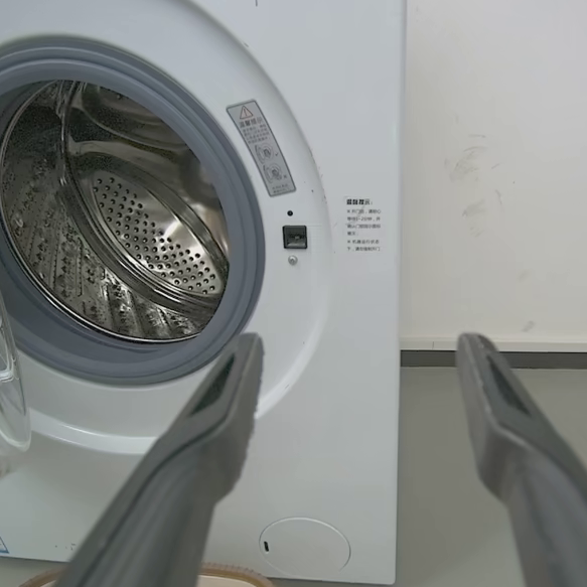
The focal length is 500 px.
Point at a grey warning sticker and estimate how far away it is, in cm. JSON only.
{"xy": [245, 112], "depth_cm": 42.8}
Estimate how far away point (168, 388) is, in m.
0.560
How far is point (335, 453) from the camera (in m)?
0.553
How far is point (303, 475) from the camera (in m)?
0.573
